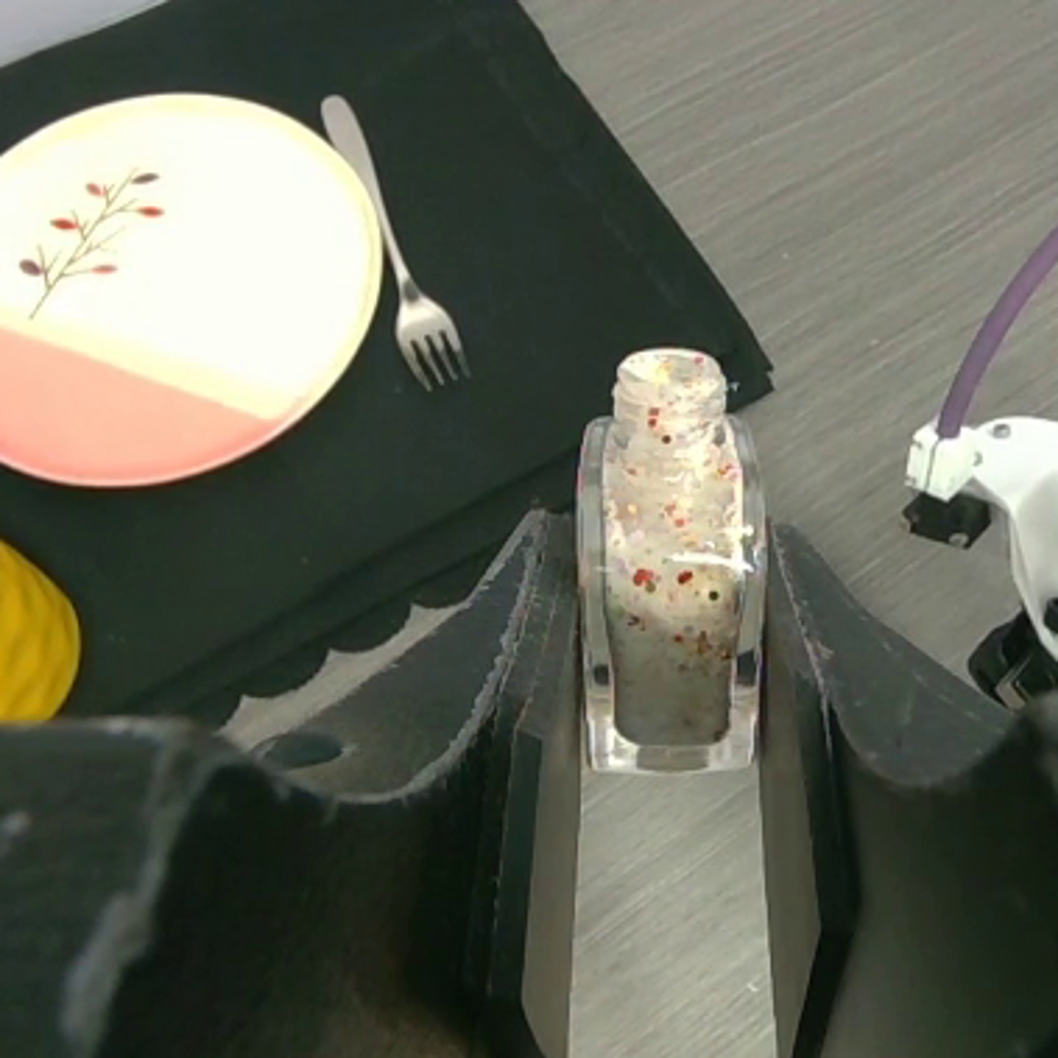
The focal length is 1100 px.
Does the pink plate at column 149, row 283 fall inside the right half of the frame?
no
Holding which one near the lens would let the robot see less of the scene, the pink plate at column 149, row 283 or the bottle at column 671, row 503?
the pink plate
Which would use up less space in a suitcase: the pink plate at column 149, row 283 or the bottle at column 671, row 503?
the bottle
